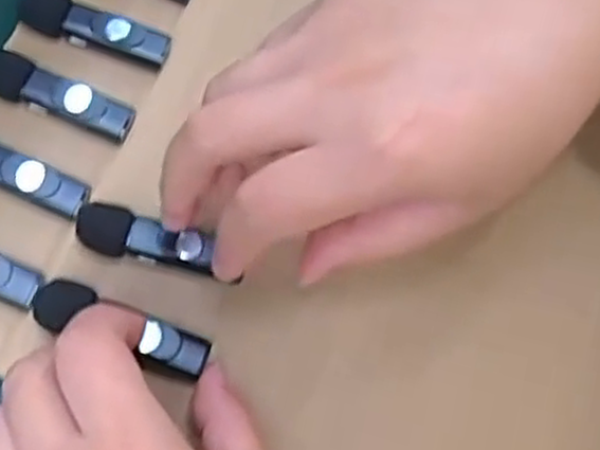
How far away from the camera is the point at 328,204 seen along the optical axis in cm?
23.3

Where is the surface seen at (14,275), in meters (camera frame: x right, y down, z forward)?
(-0.106, 0.019, 0.288)

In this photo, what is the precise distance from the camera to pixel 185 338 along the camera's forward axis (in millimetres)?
293

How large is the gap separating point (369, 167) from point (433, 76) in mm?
32

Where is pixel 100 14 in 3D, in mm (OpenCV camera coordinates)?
(-84, -88, 323)

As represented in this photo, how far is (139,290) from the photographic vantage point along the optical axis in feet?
1.007

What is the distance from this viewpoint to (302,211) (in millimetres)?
234

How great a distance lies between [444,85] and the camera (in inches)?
9.21

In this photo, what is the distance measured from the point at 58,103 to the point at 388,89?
5.60 inches

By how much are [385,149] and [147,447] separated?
104 mm

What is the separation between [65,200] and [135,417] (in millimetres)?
107

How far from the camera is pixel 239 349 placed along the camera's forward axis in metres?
0.306

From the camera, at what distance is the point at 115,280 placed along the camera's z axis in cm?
30.6

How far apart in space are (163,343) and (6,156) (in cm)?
9.3

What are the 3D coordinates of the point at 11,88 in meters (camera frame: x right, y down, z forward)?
(-0.116, -0.054, 0.307)

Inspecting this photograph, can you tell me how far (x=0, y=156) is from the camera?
0.296m

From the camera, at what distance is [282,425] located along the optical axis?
30.2 cm
